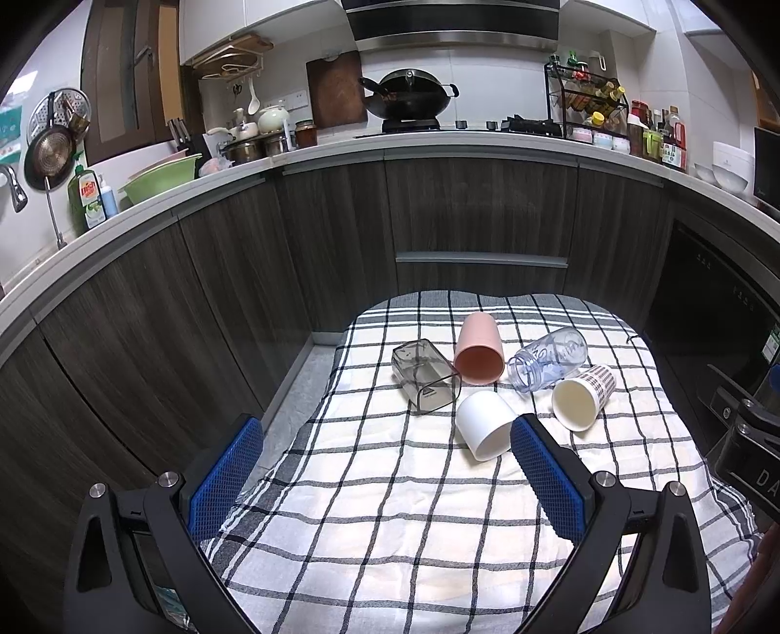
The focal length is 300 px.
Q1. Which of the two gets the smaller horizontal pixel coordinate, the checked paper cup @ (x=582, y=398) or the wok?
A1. the wok

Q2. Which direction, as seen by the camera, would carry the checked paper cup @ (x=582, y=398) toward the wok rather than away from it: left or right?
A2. left

